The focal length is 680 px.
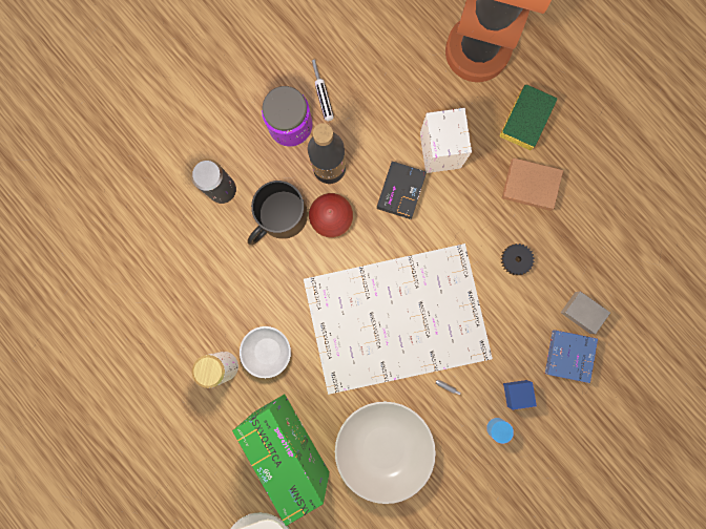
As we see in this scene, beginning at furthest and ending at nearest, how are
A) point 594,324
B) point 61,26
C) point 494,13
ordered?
point 61,26 > point 594,324 > point 494,13

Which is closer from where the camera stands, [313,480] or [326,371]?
[313,480]

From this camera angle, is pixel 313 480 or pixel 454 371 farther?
pixel 454 371

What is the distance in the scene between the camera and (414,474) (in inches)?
46.45

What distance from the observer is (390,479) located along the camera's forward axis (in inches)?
46.89

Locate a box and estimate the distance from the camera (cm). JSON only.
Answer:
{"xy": [284, 459], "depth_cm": 99.5}

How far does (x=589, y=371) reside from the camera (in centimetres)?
118.9

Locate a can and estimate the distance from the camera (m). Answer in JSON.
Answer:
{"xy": [214, 368], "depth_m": 1.086}

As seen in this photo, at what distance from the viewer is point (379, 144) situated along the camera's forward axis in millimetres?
1251

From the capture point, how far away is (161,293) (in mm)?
1231

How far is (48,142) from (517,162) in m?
0.860

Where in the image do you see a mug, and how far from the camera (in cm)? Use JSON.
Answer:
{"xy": [277, 211], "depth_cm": 123.8}

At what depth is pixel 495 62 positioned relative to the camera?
1.225 metres

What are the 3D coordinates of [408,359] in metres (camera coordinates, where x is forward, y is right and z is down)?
(1.218, 0.098, 0.169)

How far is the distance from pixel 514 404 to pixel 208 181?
2.082 feet

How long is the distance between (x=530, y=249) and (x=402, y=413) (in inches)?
14.31

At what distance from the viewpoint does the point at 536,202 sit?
47.86 inches

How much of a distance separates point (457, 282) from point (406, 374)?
18.7cm

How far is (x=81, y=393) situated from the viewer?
47.94 inches

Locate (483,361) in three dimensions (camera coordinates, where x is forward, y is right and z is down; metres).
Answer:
(1.217, 0.231, 0.172)
